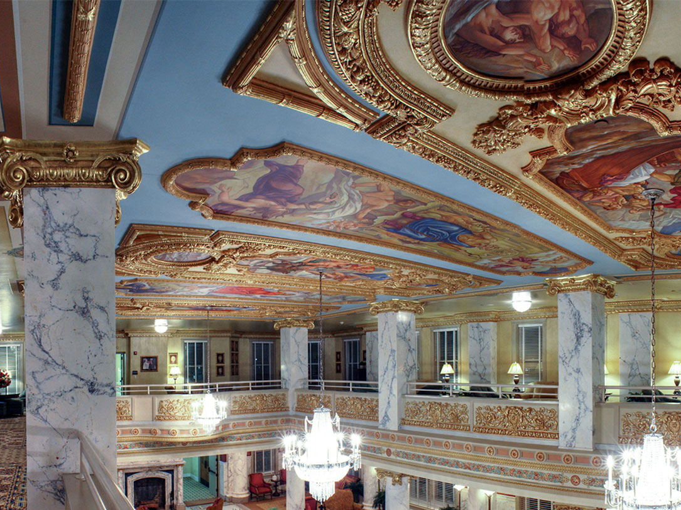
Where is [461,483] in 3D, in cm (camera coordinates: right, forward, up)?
(232, 1169, -438)

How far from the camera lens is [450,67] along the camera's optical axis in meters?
3.31

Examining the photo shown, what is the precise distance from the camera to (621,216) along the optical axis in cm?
666

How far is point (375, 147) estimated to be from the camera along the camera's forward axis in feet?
14.8

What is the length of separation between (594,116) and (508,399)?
8.47 metres

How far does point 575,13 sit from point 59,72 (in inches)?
101

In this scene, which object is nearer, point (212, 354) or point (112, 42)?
point (112, 42)

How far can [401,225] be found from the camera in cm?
724

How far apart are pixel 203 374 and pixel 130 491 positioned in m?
5.54

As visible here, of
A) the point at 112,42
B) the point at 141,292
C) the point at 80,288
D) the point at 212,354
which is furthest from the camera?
the point at 212,354

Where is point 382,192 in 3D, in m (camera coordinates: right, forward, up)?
(0.40, 5.80, 0.60)

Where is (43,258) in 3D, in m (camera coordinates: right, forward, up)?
(-1.91, 3.99, -0.02)

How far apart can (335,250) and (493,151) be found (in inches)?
171

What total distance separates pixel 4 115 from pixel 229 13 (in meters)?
1.85

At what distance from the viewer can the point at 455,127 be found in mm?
4200

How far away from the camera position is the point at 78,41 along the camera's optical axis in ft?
9.31

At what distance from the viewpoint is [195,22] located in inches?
109

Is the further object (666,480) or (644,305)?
(644,305)

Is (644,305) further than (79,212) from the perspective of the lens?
Yes

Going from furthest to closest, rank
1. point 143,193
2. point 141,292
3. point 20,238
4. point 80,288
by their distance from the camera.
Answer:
1. point 141,292
2. point 20,238
3. point 143,193
4. point 80,288

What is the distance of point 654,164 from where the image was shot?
4.96 m

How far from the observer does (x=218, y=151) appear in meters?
4.64

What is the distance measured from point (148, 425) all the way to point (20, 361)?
1283 cm
